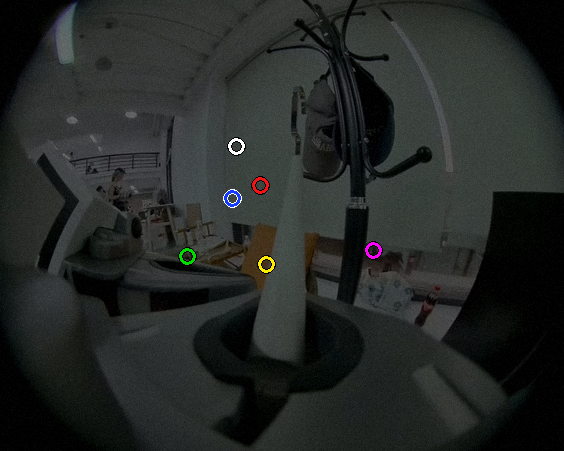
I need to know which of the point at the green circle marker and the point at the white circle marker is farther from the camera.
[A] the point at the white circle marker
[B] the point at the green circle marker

B

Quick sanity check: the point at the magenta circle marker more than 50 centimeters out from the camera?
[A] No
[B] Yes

B

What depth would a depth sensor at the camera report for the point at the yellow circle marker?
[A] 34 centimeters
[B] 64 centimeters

B

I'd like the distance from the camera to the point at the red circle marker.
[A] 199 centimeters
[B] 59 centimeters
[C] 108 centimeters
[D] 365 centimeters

C

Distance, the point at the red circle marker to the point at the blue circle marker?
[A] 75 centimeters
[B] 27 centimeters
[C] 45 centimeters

C

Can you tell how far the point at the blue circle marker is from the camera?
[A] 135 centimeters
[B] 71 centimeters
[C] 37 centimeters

A

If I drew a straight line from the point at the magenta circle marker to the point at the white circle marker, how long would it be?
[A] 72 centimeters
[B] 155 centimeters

B

